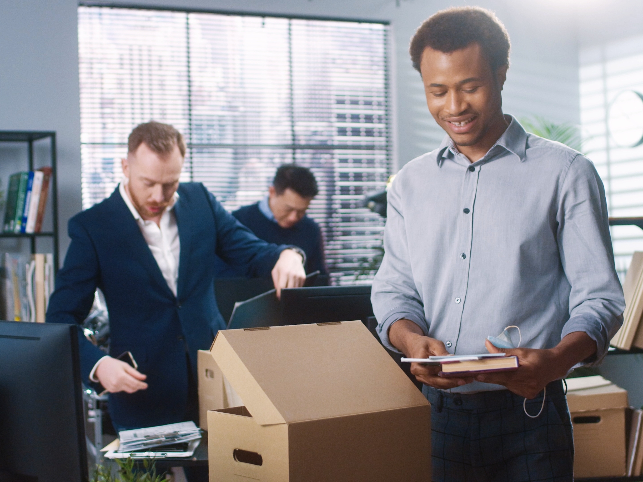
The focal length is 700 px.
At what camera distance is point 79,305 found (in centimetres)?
226

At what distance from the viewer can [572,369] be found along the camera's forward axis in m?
1.34

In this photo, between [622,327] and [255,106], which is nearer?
[622,327]

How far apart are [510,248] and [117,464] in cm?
123

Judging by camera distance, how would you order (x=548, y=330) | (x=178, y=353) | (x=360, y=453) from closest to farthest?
(x=360, y=453) → (x=548, y=330) → (x=178, y=353)

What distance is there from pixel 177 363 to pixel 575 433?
1.39 meters

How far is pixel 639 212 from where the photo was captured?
15.6ft

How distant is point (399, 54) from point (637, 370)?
2654 mm

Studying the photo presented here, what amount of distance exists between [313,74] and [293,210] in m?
1.40

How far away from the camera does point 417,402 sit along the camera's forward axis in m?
1.19

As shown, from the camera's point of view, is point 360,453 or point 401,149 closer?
point 360,453

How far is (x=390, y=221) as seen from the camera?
1656 mm

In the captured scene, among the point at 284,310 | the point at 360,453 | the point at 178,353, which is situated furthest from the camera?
the point at 178,353

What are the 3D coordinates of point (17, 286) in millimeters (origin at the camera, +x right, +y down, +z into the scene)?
(-1561, 234, 3596)

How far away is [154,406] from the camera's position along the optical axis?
2.37 m

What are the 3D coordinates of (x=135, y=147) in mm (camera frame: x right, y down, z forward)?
(-640, -321, 2418)

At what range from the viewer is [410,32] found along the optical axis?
5084 mm

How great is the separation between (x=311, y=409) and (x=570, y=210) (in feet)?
2.21

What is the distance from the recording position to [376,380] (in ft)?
4.02

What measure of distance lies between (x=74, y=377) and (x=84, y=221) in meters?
1.26

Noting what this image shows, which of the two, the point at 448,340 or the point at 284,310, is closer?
the point at 448,340

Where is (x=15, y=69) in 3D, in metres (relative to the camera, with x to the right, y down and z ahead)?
(-1.71, -0.96, 3.93)

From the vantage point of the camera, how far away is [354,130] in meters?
5.11
